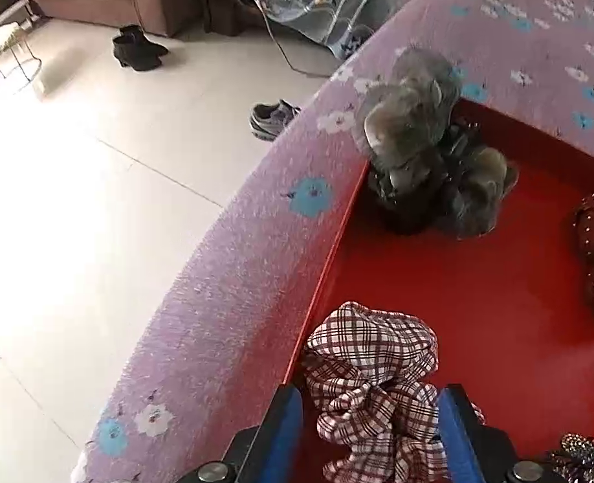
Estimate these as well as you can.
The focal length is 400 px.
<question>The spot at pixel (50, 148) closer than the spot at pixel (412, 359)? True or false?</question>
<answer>false</answer>
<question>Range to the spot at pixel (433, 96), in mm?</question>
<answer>183 mm</answer>
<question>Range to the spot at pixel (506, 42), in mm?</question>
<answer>315 mm</answer>
